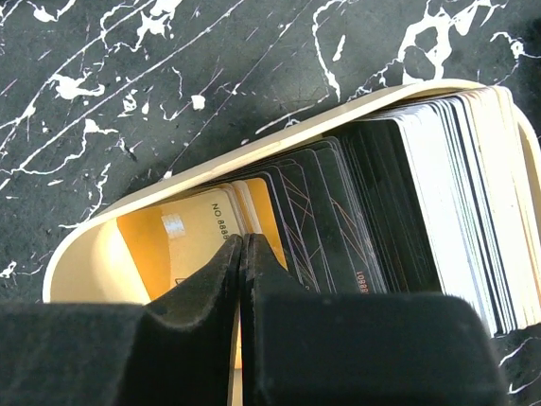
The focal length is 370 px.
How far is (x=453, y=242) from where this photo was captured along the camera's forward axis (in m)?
0.120

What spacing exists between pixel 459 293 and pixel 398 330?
10.8cm

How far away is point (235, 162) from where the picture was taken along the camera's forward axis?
127mm

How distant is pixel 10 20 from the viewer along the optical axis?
0.489 feet

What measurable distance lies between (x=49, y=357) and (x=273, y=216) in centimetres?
12.4

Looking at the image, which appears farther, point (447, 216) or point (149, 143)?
point (149, 143)

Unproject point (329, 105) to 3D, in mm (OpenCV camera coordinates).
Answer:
(26, -43, 164)

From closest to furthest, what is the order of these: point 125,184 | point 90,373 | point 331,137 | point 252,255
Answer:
1. point 90,373
2. point 252,255
3. point 331,137
4. point 125,184

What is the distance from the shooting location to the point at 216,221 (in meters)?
0.151

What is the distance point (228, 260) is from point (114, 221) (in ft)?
0.261

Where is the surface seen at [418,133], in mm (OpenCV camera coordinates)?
(44, -21, 111)

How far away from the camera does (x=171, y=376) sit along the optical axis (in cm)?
5.0

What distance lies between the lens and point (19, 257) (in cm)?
17.7

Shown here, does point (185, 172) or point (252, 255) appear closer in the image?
point (252, 255)

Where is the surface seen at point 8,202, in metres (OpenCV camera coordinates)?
(-0.122, 0.000, 0.169)

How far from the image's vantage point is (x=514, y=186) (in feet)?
0.383

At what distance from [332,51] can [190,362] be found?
14.2 cm

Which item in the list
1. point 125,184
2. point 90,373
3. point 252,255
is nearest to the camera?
point 90,373

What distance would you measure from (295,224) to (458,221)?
61 mm

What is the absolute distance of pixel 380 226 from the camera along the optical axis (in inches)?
5.86

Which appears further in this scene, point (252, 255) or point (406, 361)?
point (252, 255)

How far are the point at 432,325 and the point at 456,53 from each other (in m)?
0.162

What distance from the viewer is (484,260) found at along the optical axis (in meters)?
0.122
